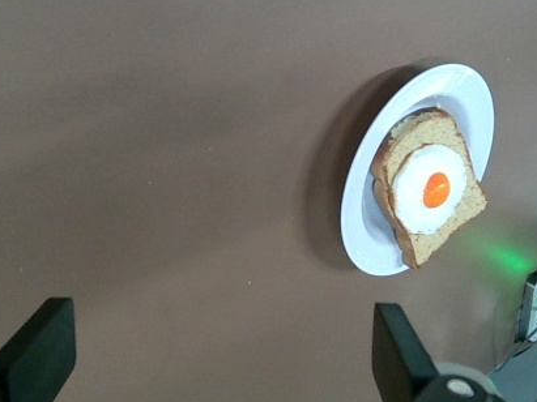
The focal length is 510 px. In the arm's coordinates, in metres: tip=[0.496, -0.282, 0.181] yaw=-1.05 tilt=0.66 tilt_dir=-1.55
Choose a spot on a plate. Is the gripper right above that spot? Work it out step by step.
Plate: at (363, 225)
Spot straight below the gripper: (64, 147)
Error right in the image ≈ 0.245 m
Error up in the image ≈ -0.135 m
Image right, in the arm's axes = (cos(yaw), sin(yaw)) = (cos(-1.05), sin(-1.05)) = (0.498, -0.867)
Image up, in the arm's axes = (-sin(yaw), cos(yaw)) = (0.867, 0.498)
Move = error right * image right + error up * image up = 0.245 * (0.498, -0.867) + (-0.135) * (0.867, 0.498) = (0.005, -0.280) m
New position = tip + move = (0.496, -0.282) + (0.005, -0.280) = (0.501, -0.562) m
Length of the move = sqrt(0.005^2 + (-0.280)^2) = 0.280 m
Lined up (within 0.02 m)? 0.280 >= 0.02, so no
